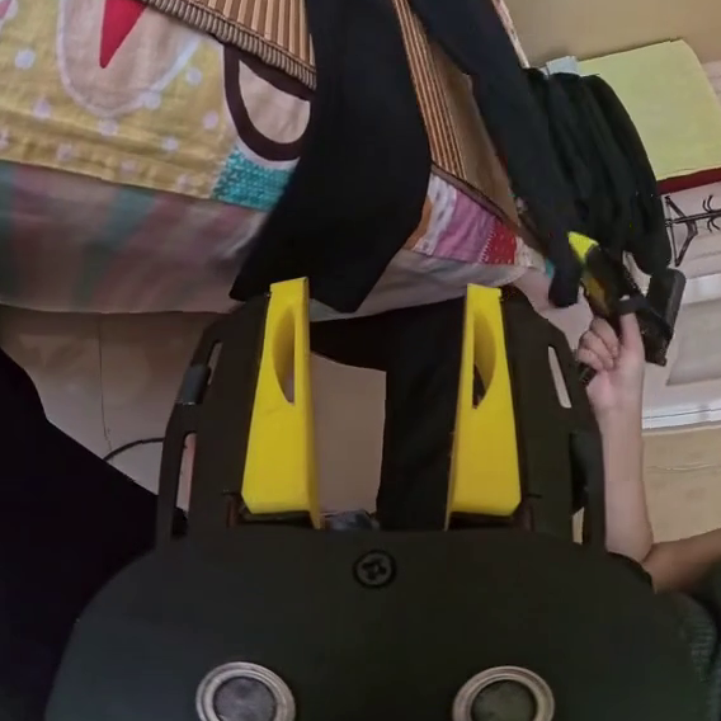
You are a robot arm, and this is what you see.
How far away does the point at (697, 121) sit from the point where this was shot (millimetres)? 1696 millimetres
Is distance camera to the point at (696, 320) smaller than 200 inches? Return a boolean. True
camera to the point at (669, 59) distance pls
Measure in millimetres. 1631 millimetres
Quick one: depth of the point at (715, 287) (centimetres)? 226.5 centimetres
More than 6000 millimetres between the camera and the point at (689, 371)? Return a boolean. False
